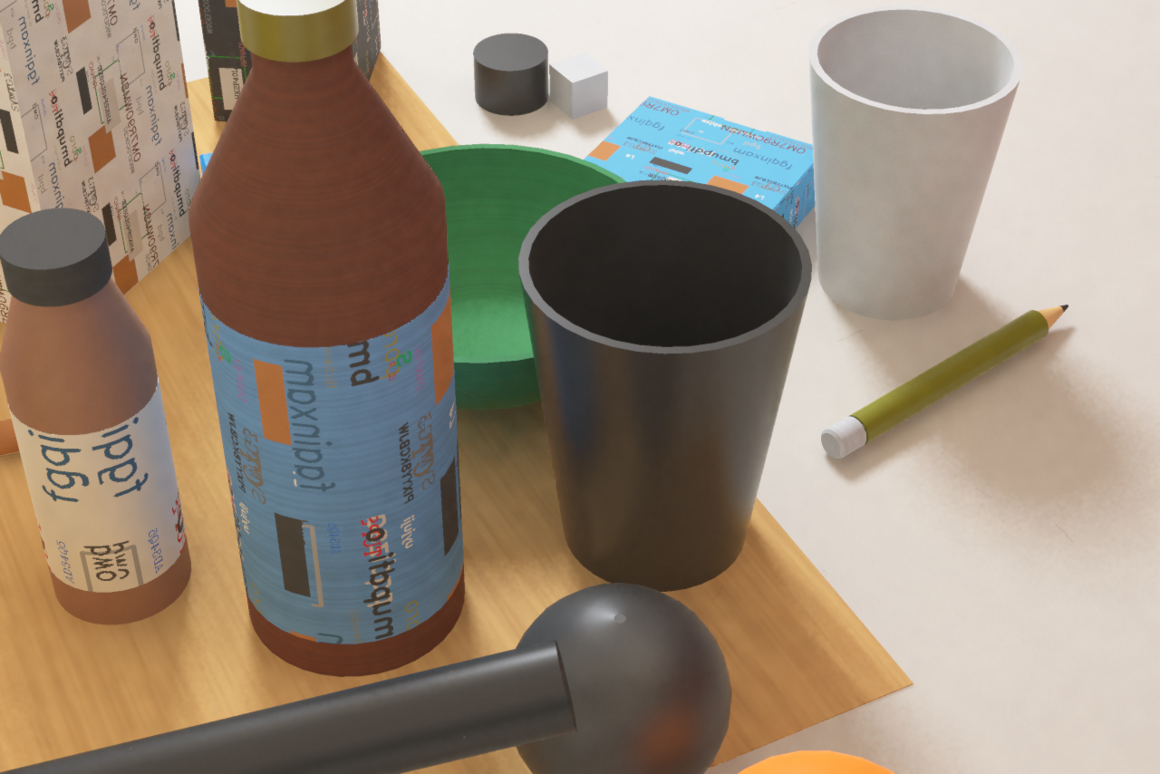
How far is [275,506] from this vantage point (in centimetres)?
55.6

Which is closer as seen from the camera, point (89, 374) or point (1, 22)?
point (89, 374)

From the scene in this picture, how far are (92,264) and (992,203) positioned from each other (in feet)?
1.325

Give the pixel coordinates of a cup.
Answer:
(656, 411)

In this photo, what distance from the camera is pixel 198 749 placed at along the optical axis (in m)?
0.436

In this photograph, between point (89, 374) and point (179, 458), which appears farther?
point (179, 458)

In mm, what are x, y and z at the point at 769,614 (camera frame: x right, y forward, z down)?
(61, 619, 73)

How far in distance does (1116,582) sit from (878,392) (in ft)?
0.383

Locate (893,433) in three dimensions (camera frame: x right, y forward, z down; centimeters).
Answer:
(11.2, 68.7, 1.7)

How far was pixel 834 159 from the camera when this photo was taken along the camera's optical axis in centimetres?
69.9

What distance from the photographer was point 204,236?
510 mm

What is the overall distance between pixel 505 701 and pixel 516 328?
307mm

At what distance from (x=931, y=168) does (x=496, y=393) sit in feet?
0.574

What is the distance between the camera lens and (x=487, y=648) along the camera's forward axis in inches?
23.91

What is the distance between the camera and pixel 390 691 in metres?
0.439

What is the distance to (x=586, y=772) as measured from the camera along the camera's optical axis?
0.523 m

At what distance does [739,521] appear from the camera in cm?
61.9

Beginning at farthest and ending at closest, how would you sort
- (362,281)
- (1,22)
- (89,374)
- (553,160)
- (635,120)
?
(635,120) → (553,160) → (1,22) → (89,374) → (362,281)
